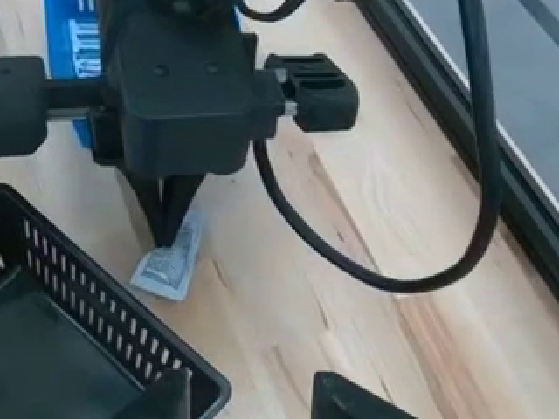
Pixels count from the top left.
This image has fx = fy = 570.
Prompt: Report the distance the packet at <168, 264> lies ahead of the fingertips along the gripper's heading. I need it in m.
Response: 0.213 m

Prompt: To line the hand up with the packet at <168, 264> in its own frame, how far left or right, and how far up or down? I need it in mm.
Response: Left: 28 mm / down: 42 mm

